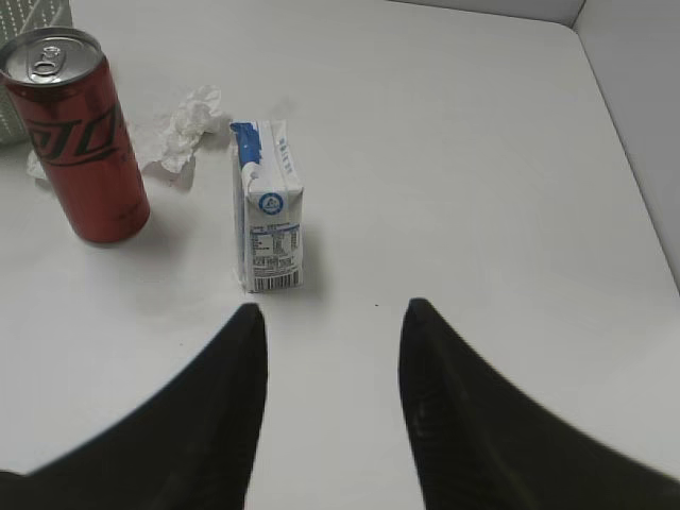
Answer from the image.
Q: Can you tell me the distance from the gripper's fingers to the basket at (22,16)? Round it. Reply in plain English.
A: The gap from the gripper tips to the basket at (22,16) is around 45 cm.
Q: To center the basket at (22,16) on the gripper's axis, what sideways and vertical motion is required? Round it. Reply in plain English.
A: The alignment correction needed for the basket at (22,16) in the tool frame is 25 cm left and 6 cm up.
